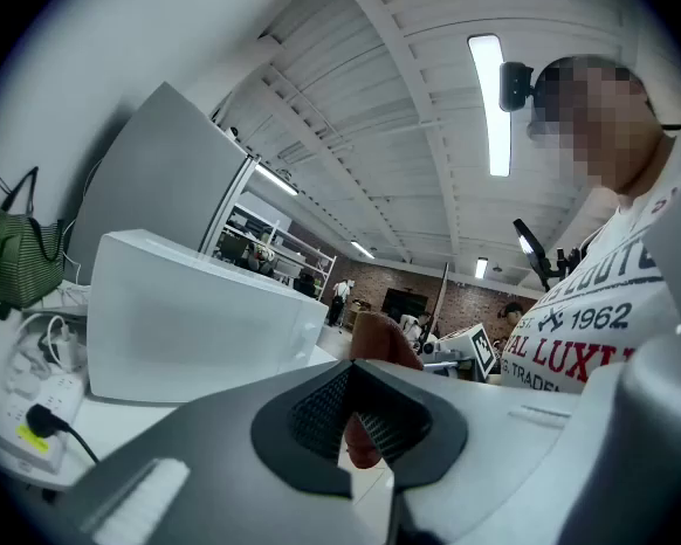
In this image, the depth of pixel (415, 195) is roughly 2.62m.
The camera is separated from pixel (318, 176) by 3.04m.
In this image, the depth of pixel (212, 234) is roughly 0.67m.
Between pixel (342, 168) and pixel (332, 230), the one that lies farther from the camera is pixel (332, 230).
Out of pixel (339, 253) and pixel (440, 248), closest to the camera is pixel (440, 248).
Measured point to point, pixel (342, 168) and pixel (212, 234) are 2.48m apart.
